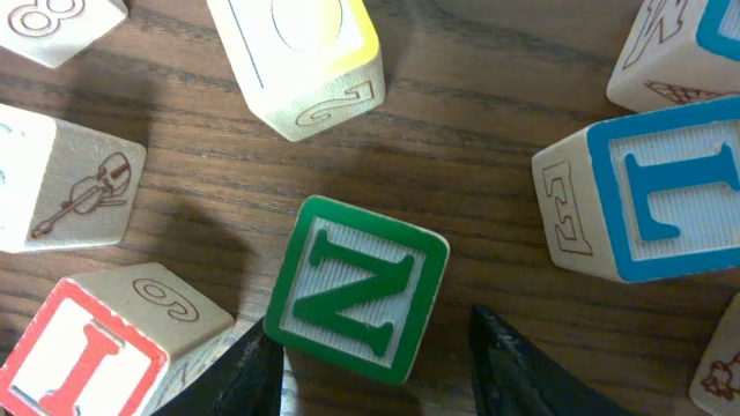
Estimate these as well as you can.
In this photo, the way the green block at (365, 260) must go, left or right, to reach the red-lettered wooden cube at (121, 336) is left.
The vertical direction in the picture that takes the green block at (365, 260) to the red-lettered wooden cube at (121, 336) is down.
